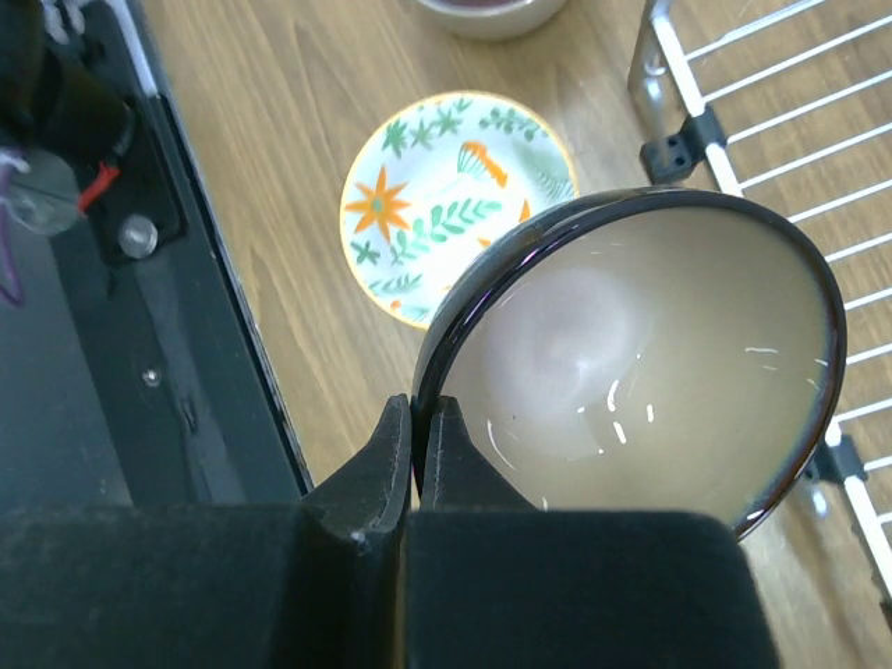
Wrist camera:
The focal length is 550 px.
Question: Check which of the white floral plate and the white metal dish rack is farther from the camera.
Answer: the white floral plate

